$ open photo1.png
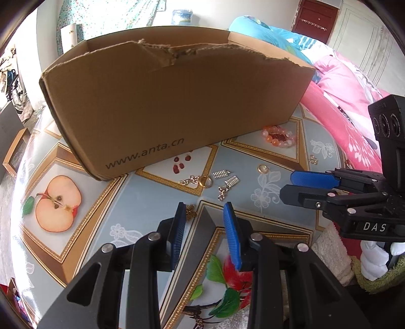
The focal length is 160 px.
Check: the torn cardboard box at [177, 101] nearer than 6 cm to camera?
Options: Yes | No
No
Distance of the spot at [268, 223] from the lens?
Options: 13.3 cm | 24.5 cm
13.3 cm
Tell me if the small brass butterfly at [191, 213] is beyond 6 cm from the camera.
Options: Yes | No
Yes
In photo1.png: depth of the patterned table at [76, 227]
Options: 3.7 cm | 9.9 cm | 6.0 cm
9.9 cm
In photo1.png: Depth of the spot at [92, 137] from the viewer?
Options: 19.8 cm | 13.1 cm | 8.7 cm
8.7 cm
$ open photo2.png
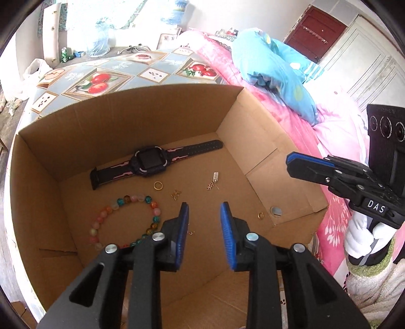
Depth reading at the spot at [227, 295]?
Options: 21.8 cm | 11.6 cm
11.6 cm
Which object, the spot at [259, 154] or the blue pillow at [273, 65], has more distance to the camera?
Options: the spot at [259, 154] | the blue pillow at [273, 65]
the blue pillow at [273, 65]
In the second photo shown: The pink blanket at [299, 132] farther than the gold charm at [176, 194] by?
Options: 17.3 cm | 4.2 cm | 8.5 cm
17.3 cm
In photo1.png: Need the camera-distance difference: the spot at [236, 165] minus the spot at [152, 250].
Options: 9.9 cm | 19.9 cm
9.9 cm
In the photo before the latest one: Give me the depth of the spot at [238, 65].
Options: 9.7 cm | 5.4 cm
9.7 cm
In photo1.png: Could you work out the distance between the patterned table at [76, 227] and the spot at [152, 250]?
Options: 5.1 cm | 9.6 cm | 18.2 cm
9.6 cm
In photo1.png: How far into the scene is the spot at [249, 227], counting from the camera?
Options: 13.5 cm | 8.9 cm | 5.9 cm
8.9 cm
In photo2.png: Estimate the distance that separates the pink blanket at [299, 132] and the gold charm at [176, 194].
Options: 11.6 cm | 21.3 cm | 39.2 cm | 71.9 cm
39.2 cm
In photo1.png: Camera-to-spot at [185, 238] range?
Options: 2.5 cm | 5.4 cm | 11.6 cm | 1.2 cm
11.6 cm
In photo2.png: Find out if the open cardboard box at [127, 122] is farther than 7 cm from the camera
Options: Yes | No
Yes
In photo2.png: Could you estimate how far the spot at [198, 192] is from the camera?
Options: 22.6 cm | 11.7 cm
22.6 cm
